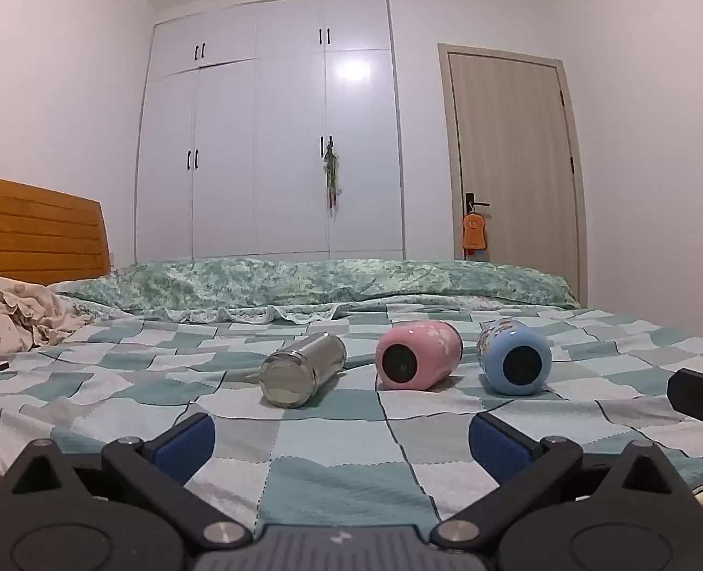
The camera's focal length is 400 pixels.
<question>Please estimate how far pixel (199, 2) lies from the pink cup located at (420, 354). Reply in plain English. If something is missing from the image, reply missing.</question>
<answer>Somewhere around 318 cm.</answer>
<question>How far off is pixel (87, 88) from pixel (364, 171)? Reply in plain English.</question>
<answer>The distance is about 174 cm.</answer>
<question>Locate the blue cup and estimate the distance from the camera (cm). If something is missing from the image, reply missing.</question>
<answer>(515, 357), 41 cm</answer>
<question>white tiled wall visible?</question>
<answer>nope</answer>
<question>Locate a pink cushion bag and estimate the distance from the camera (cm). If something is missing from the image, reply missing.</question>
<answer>missing</answer>
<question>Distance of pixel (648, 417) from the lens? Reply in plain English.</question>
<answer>Its depth is about 28 cm.</answer>
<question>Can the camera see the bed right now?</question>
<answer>yep</answer>
